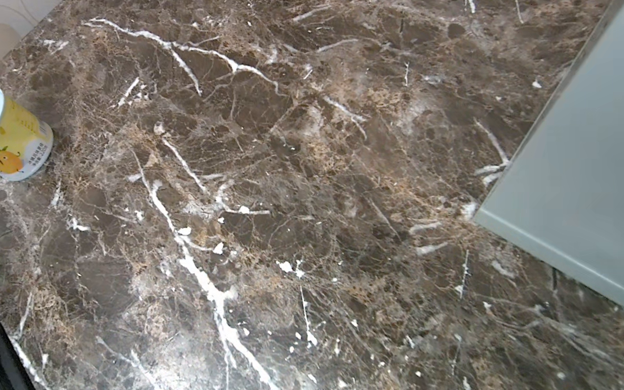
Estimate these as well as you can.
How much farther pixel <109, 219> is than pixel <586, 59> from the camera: 18.5 cm.
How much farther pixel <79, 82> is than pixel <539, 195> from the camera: 19.7 cm.
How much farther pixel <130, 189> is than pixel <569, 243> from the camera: 10.8 cm.
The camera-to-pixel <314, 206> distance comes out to 30.4 cm.
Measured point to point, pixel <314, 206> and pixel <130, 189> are 18.9 cm apart.
